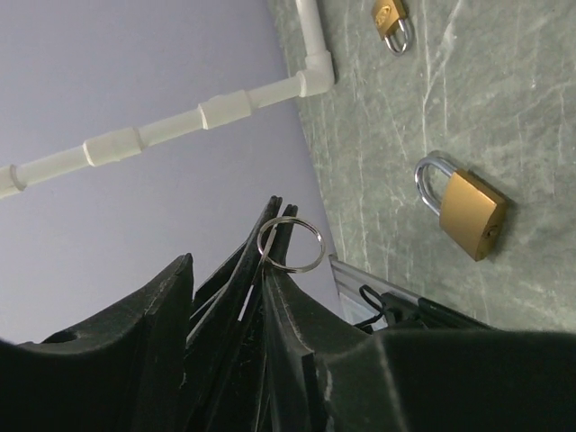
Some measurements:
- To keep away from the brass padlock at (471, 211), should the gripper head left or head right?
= left
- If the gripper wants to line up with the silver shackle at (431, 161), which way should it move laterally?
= right
